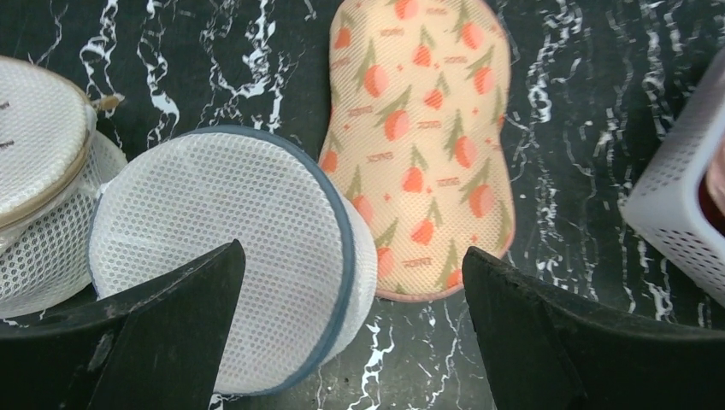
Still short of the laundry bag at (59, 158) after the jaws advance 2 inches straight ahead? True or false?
true

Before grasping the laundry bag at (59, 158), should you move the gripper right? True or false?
false

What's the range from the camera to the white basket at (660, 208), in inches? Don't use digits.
thirteen inches

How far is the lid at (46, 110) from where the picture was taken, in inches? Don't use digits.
ten inches

